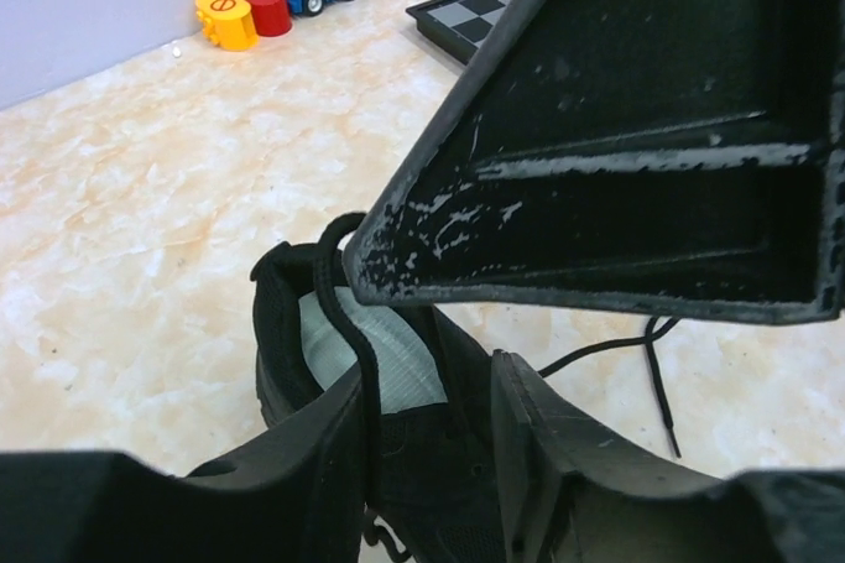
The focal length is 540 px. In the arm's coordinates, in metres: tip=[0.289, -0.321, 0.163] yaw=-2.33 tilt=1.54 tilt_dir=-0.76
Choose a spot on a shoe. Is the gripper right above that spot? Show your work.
Shoe: pixel (421, 359)
Spot straight below the gripper: (439, 366)
Gap right in the picture ≈ -0.008 m
Gap up in the picture ≈ 0.042 m
Picture right, in the arm's axes = (cos(yaw), sin(yaw)) = (cos(-2.33), sin(-2.33)) = (-0.688, -0.725)
Picture up, in the arm's axes = (-sin(yaw), cos(yaw)) = (0.725, -0.688)
Move = gap right · picture right + gap up · picture up = -0.008 · (-0.688, -0.725) + 0.042 · (0.725, -0.688) = (0.036, -0.023) m
New position = tip + move = (0.289, -0.321) + (0.036, -0.023) = (0.325, -0.344) m
Length of the move = √(0.036² + (-0.023)²) = 0.043 m
Lined up (within 0.02 m)? 0.043 ≥ 0.02, so no
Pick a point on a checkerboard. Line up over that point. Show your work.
Checkerboard: pixel (443, 27)
Spot straight below the gripper: (439, 366)
Gap right in the picture ≈ 0.001 m
Gap up in the picture ≈ 0.431 m
Picture right, in the arm's axes = (cos(yaw), sin(yaw)) = (cos(-2.33), sin(-2.33)) = (-0.688, -0.725)
Picture up, in the arm's axes = (-sin(yaw), cos(yaw)) = (0.725, -0.688)
Move = gap right · picture right + gap up · picture up = 0.001 · (-0.688, -0.725) + 0.431 · (0.725, -0.688) = (0.312, -0.297) m
New position = tip + move = (0.289, -0.321) + (0.312, -0.297) = (0.601, -0.618) m
Length of the move = √(0.312² + (-0.297)²) = 0.431 m
Lined up already (within 0.02 m)? 0.431 ≥ 0.02, so no
